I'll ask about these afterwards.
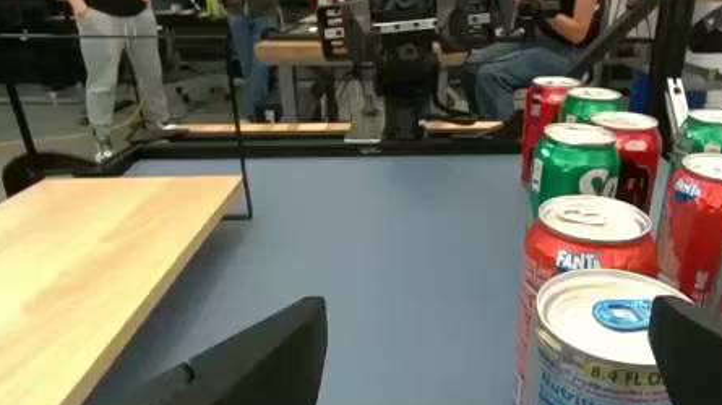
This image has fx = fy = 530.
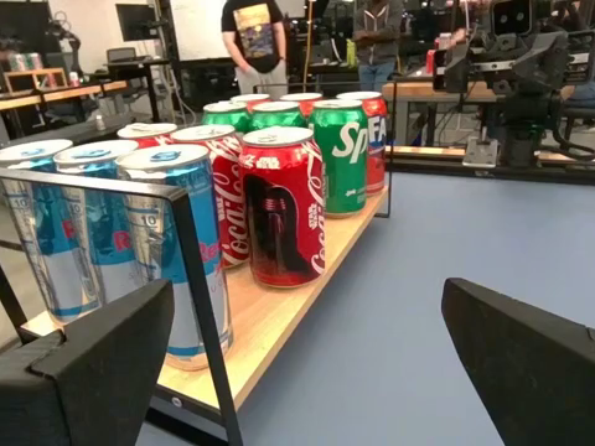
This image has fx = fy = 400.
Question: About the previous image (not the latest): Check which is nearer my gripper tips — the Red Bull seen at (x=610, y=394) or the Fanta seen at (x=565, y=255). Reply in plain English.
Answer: Nearer: the Red Bull

